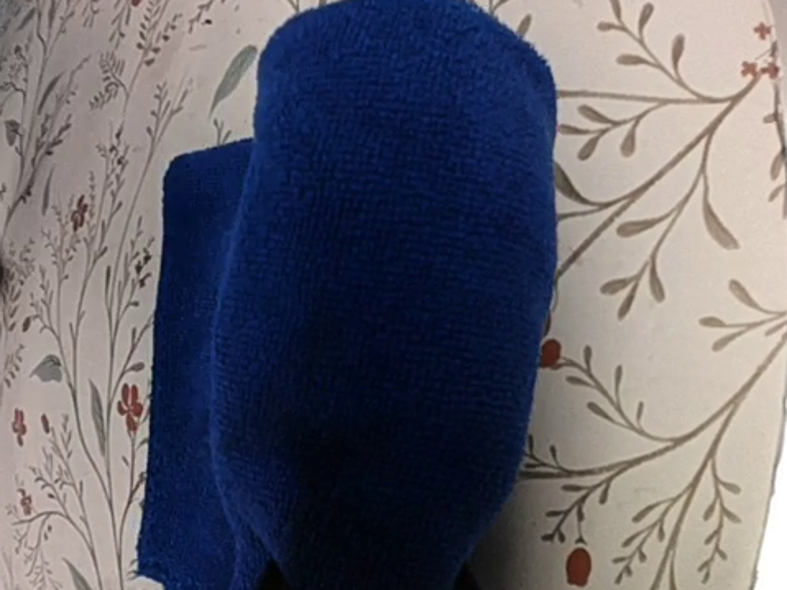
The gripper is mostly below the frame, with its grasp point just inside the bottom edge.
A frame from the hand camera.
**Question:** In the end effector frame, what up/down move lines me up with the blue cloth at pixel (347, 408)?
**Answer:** Around 41 millimeters up, I think.

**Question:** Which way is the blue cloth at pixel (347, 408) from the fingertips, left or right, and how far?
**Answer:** Maybe 3 millimeters left.

